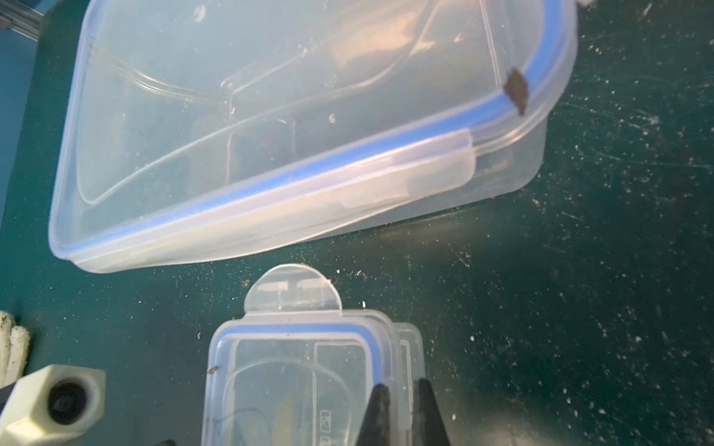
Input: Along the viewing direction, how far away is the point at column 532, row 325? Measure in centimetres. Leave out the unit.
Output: 12.6
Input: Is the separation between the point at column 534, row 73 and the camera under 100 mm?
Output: yes
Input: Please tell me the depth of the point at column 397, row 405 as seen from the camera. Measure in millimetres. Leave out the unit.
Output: 84
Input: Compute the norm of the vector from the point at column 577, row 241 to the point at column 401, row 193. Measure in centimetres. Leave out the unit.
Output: 8.8
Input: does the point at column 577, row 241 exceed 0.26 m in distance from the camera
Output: no
